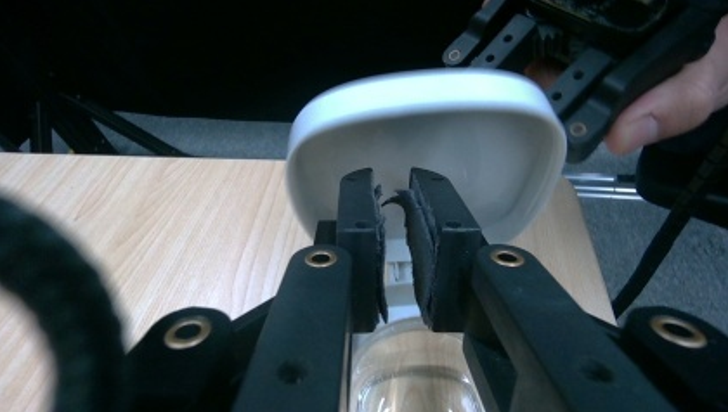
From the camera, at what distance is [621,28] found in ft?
0.55

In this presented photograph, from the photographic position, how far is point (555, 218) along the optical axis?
28.7cm

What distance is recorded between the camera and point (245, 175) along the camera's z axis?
0.34m

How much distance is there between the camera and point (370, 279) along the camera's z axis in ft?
0.28

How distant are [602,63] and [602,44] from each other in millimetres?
12

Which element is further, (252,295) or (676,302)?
(676,302)

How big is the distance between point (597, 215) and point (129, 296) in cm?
115.8

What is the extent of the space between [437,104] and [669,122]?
0.13m

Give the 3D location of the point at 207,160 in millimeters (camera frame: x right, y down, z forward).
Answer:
(-149, -44, 358)

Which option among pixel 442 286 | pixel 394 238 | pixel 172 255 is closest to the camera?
pixel 442 286

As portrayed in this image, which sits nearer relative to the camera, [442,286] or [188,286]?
[442,286]

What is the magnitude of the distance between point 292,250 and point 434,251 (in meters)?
0.21

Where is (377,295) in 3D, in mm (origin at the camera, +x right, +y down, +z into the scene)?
(3, 21, 87)

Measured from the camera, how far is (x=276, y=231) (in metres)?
0.30

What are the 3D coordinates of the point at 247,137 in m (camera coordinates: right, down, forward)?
(-0.390, -0.228, 1.254)

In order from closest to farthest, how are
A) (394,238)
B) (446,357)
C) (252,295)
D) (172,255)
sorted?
(394,238) < (446,357) < (252,295) < (172,255)

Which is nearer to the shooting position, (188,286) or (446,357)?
(446,357)

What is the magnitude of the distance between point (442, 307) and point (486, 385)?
0.063 ft

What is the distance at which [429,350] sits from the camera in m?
0.23

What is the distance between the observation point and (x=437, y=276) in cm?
8.7

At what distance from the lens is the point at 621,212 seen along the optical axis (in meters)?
1.07

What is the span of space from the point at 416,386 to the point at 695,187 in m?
0.23

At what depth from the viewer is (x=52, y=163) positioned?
372mm
